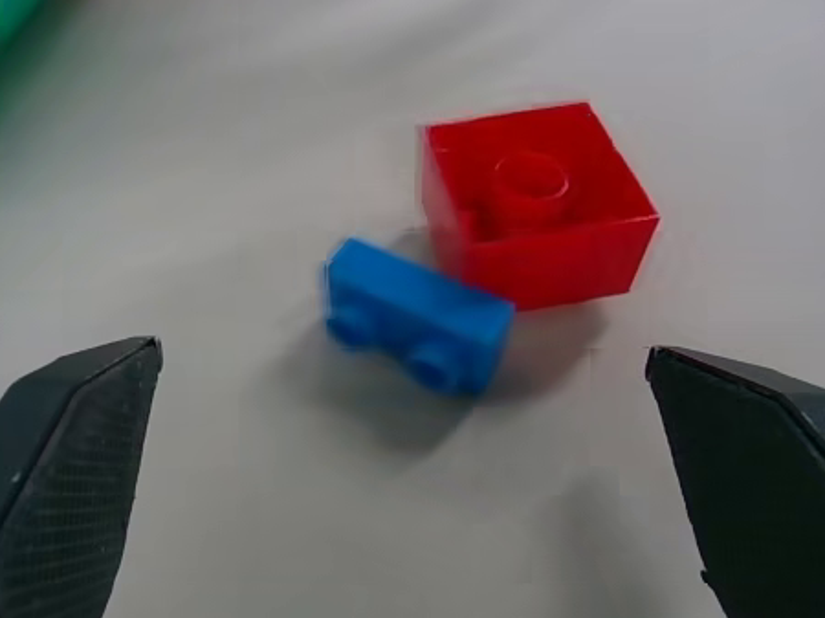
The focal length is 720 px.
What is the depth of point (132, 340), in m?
0.10
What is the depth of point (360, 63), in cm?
17.9
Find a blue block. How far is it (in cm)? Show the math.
Pixel: (418, 312)
Endpoints: (325, 283), (500, 359)
Size in the image = sqrt((500 - 325)^2 + (359 - 283)^2) = 191 px
True size ≈ 3.2 cm
Depth = focal length * true size / size in the image = 720 * 3.2 / 191 = 12.1 cm
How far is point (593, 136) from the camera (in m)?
0.13
